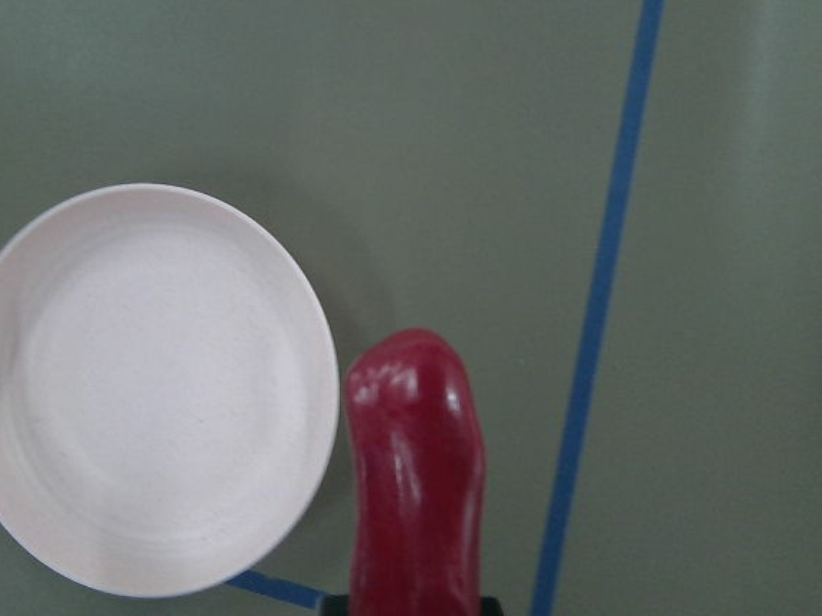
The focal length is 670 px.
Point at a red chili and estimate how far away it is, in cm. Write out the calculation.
Position in the image: (416, 442)
Edge pixels: (355, 474), (483, 472)
Size in the image = √((483 - 355)² + (474 - 472)²) = 128 px
True size ≈ 2.7 cm
Depth = focal length · true size / size in the image = 670 · 2.7 / 128 = 14.1 cm
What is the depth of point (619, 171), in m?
0.320
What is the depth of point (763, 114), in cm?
31.1
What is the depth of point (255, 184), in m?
0.351
